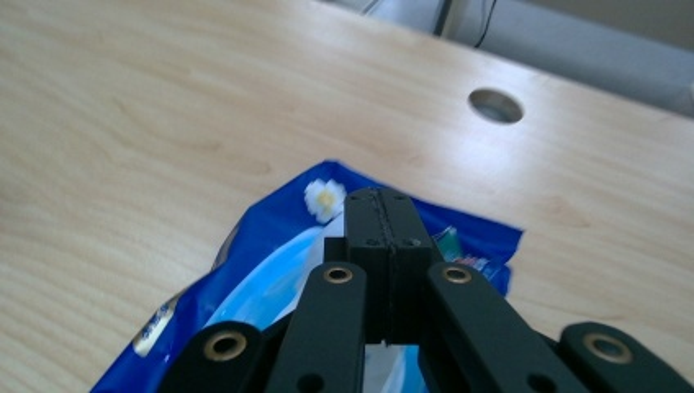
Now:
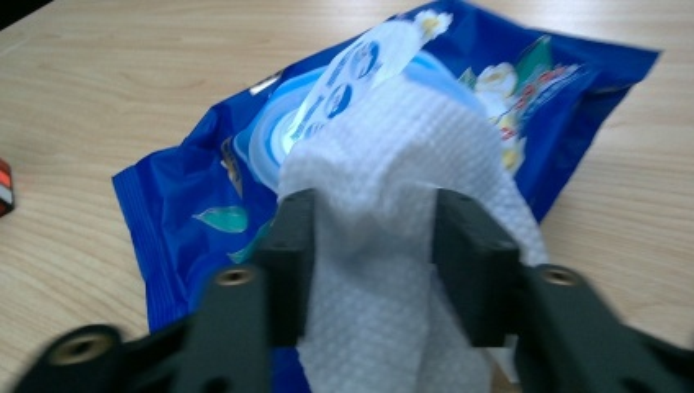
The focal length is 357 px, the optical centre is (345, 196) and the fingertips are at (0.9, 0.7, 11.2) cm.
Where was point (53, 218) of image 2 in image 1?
[25, 310]
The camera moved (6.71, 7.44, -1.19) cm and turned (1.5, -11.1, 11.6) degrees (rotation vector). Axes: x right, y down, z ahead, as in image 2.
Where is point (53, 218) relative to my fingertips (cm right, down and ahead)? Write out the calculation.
In image 1: (25, 310)
Lens distortion: small
Corrected for the turn = (25, 310) rotated by (-1.5, 11.1, -11.6) degrees = (155, 353)
Disparity in y = 353 - 218 = 135 px
Pixels from centre = 353 - 196 = 157 px
Depth = (focal length * move down - pixels from centre * move ahead) / disparity = (357 * 7.44 - 157 * (-1.19)) / 135 = (2656.08 - (-186.83)) / 135 = 2842.91 / 135 = 21.1 cm
Right of the camera ~ -17.5 cm
Down from the camera ~ 1.3 cm
Offset = (right, down, depth) - fingertips = (-17.5, 1.3, 21.1) - (0.9, 0.7, 11.2) = (-18.4, 0.6, 9.9) cm
Is that point where the fingertips would close? no
